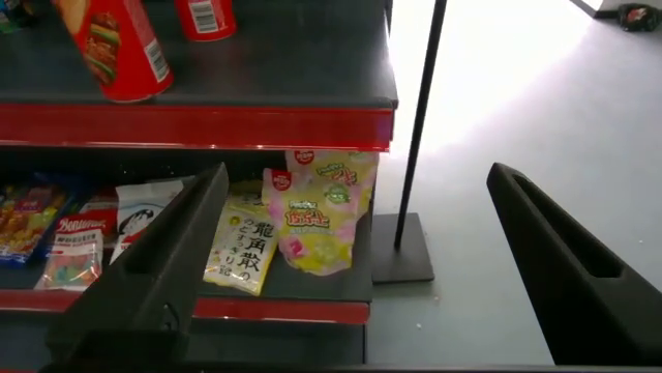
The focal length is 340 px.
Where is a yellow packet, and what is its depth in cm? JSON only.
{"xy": [313, 207], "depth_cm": 55.9}
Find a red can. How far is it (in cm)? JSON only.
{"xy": [205, 15], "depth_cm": 39.5}
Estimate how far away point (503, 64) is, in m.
2.00
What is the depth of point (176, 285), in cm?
8.2
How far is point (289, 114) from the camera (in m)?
0.31
